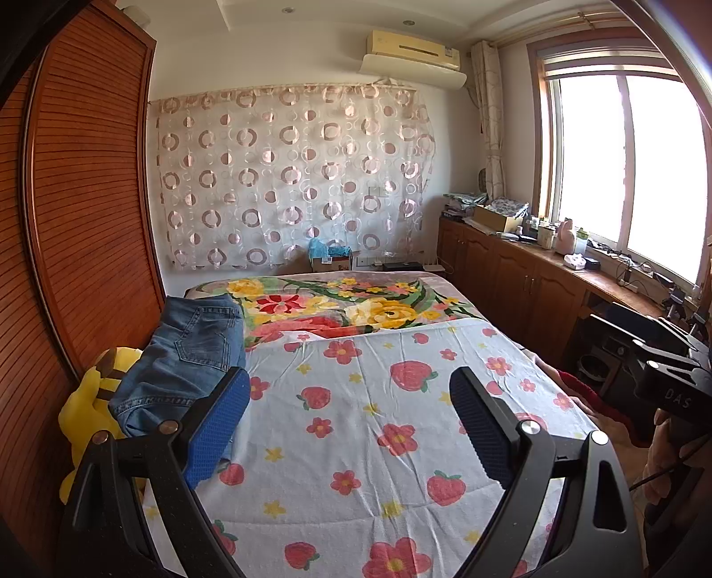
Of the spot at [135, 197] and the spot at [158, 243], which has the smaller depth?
spot at [135, 197]
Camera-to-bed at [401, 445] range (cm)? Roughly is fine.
30
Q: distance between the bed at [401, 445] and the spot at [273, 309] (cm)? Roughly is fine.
87
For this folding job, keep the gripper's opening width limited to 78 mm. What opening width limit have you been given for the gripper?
78 mm
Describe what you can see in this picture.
An open gripper faces a bed with a strawberry-and-flower sheet and a pair of jeans on it, in a bedroom with a slatted wooden wardrobe, a curtain on the far wall, and a cluttered cabinet under a bright window.
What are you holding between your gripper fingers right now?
Nothing, the gripper is open and empty.
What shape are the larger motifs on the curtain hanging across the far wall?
Round, ring-like circles
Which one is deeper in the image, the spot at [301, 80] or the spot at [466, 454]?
spot at [301, 80]
